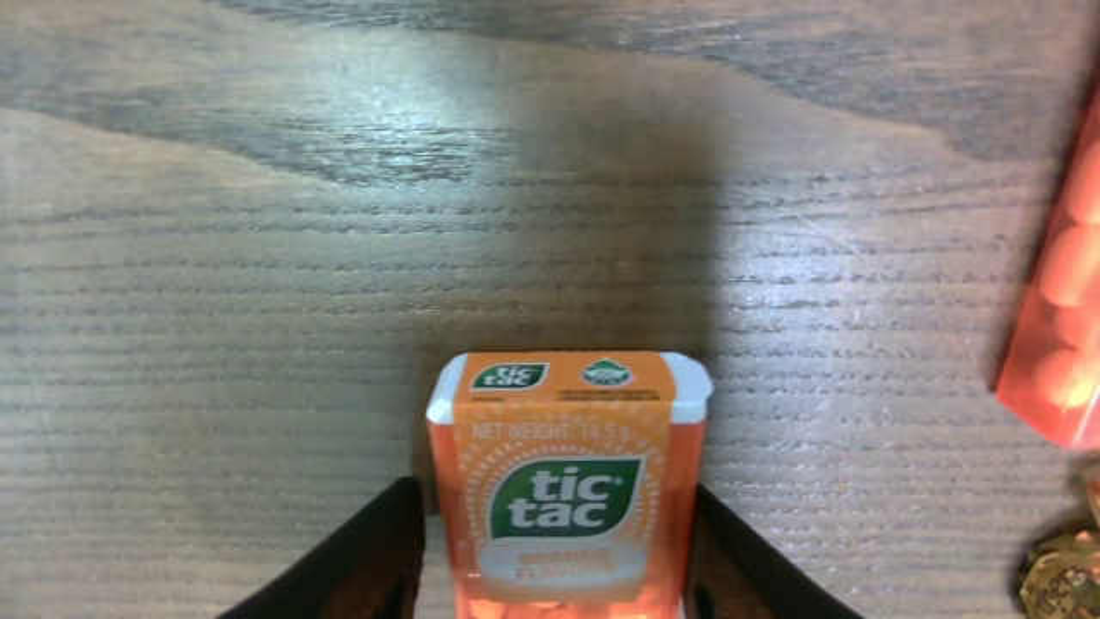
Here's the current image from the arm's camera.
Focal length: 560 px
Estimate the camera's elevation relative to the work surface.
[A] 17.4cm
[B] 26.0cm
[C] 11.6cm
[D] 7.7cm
[D] 7.7cm
